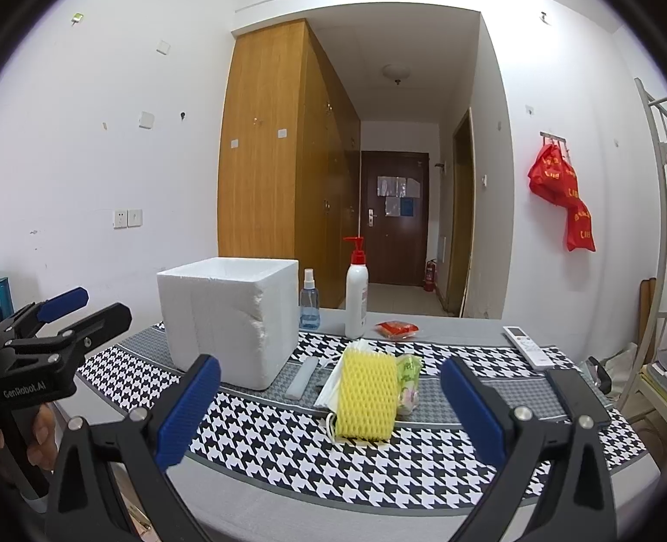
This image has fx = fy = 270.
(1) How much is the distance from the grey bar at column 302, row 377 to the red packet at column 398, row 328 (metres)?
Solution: About 0.232 m.
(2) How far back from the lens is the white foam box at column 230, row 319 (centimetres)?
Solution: About 31.9 cm.
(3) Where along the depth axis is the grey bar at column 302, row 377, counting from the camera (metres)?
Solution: About 0.367 m.
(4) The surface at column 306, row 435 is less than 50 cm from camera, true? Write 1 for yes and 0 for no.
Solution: 1
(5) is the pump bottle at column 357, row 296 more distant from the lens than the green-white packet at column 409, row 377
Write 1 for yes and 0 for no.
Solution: 1
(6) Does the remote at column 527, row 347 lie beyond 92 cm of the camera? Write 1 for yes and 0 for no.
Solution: 0
